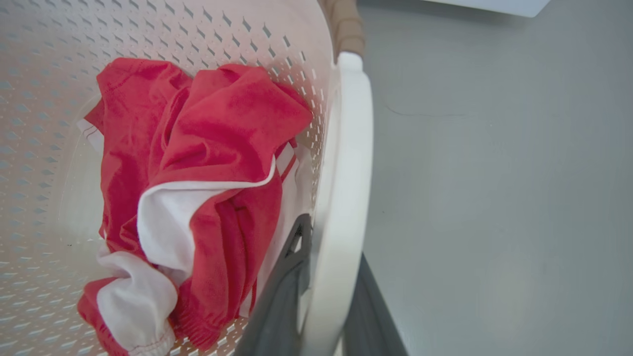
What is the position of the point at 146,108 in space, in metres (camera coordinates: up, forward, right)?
(0.070, 0.191, -0.132)

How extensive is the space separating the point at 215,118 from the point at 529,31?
0.807ft

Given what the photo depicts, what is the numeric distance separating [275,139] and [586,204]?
0.223 meters

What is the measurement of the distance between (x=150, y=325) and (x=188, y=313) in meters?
0.017

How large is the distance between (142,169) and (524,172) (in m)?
0.287

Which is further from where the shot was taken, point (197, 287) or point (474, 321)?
point (474, 321)

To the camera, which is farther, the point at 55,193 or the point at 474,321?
the point at 55,193

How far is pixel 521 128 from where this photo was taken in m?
0.179

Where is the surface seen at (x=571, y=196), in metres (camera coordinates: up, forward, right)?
(0.002, 0.172, 0.183)

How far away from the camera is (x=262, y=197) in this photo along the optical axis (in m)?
0.135

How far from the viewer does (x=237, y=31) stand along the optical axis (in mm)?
141

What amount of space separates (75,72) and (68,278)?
0.168 m

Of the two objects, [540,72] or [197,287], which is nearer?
[197,287]

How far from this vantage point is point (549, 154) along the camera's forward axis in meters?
0.175

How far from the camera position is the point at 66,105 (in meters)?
0.204

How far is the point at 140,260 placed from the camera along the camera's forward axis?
0.133m

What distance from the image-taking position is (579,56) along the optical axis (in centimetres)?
17.9

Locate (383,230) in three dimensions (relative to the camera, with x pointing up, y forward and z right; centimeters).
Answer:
(-2.4, 18.4, 5.0)

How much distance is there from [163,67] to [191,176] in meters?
0.122

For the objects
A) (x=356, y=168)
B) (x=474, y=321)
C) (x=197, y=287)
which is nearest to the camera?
(x=356, y=168)

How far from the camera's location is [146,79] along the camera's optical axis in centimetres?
18.5

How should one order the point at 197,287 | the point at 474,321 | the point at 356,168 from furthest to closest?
the point at 474,321
the point at 197,287
the point at 356,168

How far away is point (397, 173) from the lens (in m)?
0.189
